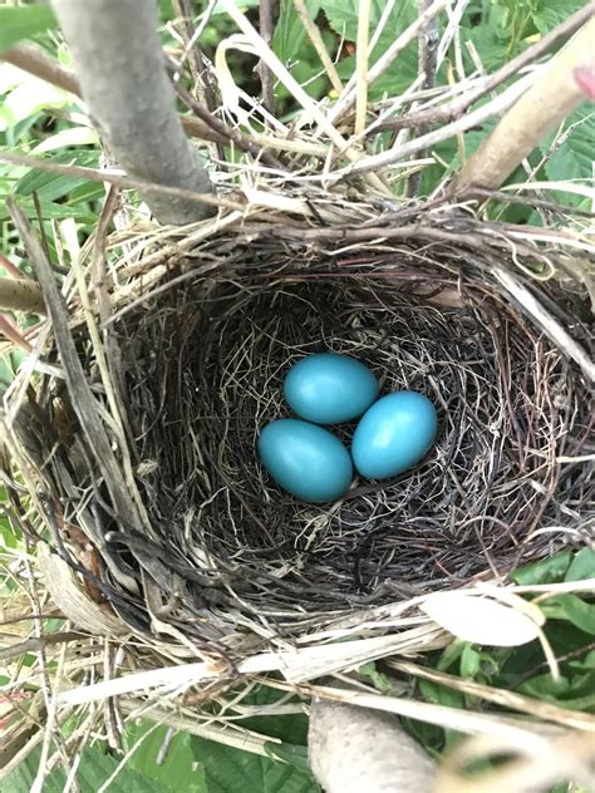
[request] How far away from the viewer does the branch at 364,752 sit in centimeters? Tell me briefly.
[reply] Approximately 18.8 cm.
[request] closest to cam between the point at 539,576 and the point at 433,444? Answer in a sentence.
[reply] The point at 539,576 is closer to the camera.
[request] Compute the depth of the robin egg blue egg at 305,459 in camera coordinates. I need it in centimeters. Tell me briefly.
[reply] About 26.6 cm from the camera.
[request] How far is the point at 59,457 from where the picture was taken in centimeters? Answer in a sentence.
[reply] The camera is 22.1 cm from the point at 59,457.
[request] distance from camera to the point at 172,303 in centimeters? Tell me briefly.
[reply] 23.1 cm.
